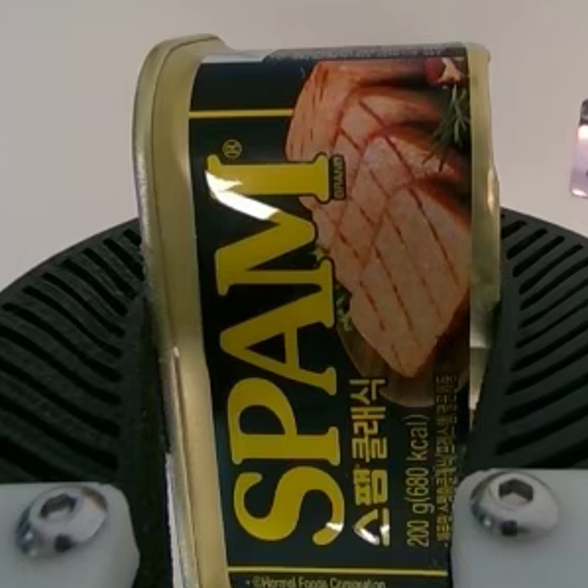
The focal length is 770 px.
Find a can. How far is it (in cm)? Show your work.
Pixel: (319, 211)
Edges: (155, 328), (495, 307)
Size in pixels = √((495 − 155)² + (328 − 307)²) = 341 px
True size ≈ 4.7 cm
Depth = focal length × true size ÷ size in pixels = 770 × 4.7 ÷ 341 = 10.6 cm
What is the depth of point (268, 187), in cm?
10.3
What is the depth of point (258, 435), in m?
0.109
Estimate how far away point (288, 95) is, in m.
0.103
